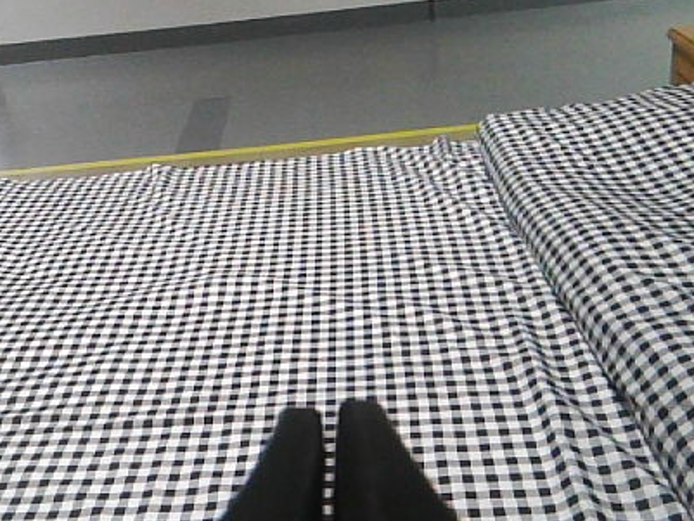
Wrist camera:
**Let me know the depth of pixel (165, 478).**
About 792 mm

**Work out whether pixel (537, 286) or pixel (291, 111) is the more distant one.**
Pixel (291, 111)

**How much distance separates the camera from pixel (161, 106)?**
About 3780 mm

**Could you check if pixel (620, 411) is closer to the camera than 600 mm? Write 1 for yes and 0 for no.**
0

